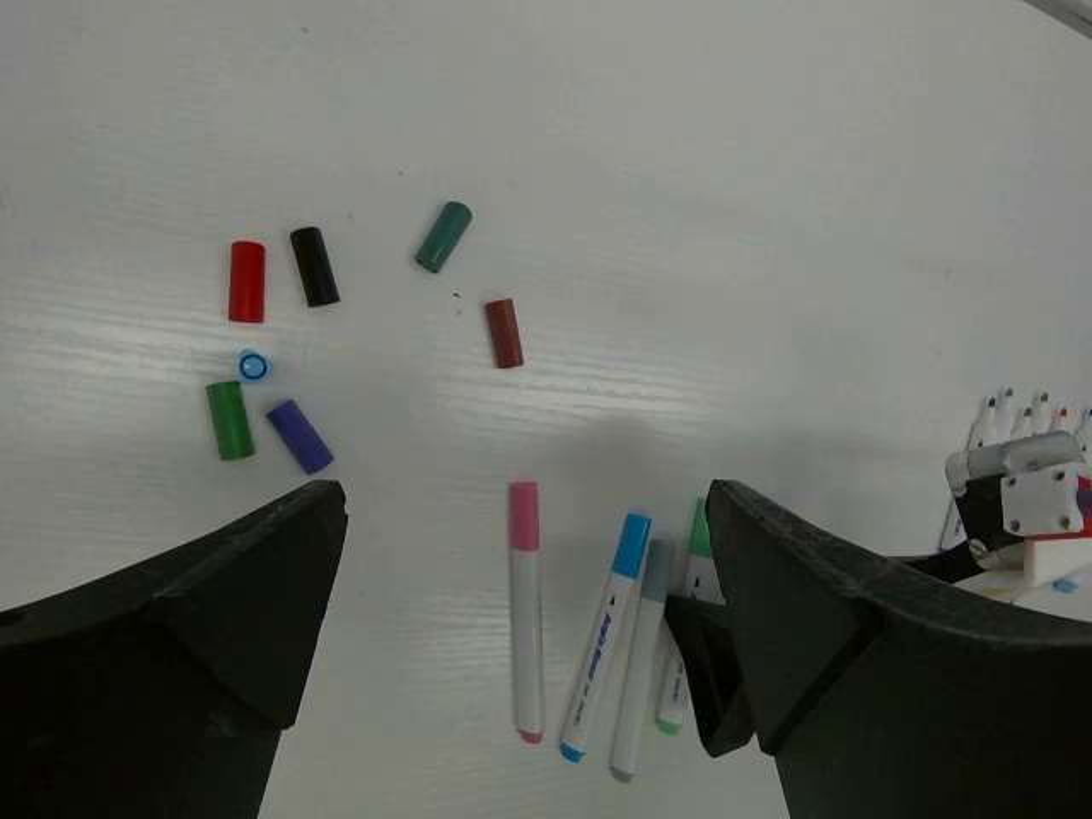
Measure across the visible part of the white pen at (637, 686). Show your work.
Physical span ≈ 12.4 cm
Edges: (621, 780), (664, 540)
Span in the image = √((664 - 621)² + (780 - 540)²) = 244 px
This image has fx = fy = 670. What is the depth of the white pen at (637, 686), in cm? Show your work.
Distance = focal length × physical span / span in the image = 670 × 12.4 / 244 = 34.0 cm
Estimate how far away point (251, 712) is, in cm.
10.5
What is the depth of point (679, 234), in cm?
33.7
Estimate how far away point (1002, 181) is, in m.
0.43
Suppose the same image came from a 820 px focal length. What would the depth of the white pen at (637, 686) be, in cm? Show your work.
Distance = focal length × physical span / span in the image = 820 × 12.4 / 244 = 41.7 cm
